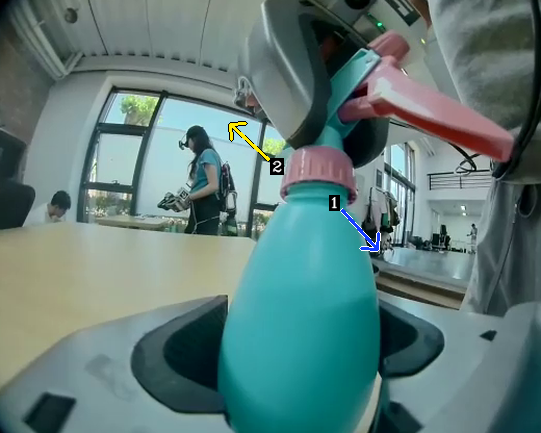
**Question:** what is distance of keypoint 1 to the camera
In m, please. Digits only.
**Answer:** 3.02

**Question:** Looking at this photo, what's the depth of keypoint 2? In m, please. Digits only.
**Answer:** 2.45

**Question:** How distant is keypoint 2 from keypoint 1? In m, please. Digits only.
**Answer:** 3.90

